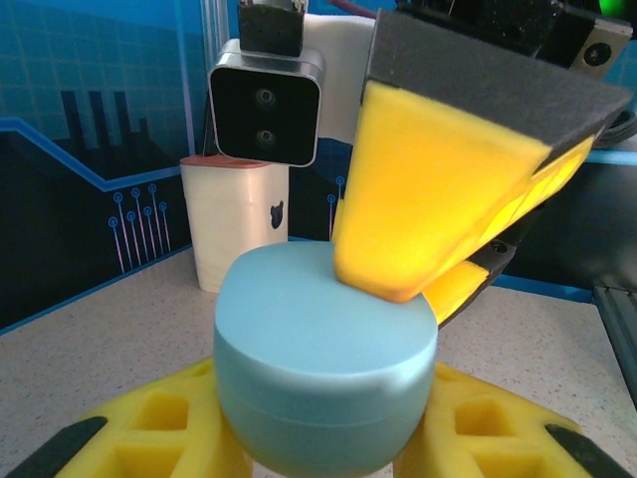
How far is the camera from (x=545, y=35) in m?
0.100

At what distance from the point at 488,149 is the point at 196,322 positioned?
51.9 cm

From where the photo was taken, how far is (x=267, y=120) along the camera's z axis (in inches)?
5.87

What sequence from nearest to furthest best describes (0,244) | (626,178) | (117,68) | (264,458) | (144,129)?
1. (264,458)
2. (0,244)
3. (626,178)
4. (117,68)
5. (144,129)

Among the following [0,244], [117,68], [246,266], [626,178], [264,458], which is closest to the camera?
[264,458]

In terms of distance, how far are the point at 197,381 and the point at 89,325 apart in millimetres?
534

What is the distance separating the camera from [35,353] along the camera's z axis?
460 mm

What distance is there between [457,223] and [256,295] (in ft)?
0.119

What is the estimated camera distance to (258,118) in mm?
149

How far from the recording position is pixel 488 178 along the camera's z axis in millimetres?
62

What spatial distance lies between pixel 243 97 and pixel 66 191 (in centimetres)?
56.2

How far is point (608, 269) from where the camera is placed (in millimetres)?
613

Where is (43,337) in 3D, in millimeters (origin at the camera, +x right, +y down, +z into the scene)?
(-352, 126, 490)

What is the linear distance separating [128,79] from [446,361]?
2.131 feet

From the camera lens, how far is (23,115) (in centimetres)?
51.4

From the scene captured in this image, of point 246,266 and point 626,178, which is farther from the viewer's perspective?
point 626,178

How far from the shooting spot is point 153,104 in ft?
2.273

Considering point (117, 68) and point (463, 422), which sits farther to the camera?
point (117, 68)

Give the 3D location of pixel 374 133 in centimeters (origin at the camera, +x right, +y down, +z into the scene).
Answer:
(1.0, -1.8, 6.7)

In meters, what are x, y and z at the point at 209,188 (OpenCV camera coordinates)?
(-0.149, -0.068, 0.531)

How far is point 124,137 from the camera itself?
65.4 centimetres

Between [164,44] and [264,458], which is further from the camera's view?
[164,44]
